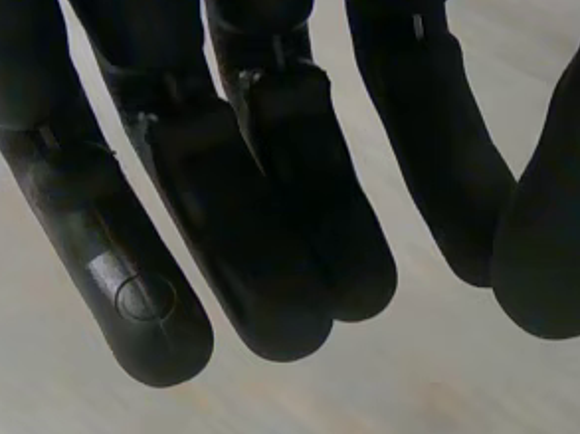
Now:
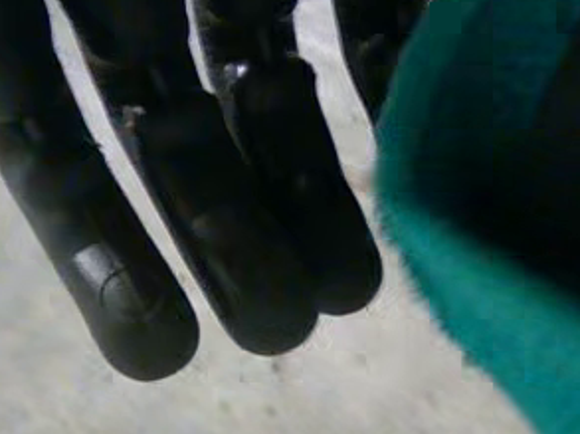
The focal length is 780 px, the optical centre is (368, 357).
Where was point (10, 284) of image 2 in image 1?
out of view
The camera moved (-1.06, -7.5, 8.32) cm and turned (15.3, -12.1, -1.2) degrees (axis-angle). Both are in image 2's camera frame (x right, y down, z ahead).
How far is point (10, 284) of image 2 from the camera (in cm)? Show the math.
In image 1: out of view, so can't triangulate
Depth ~ 75.7 cm
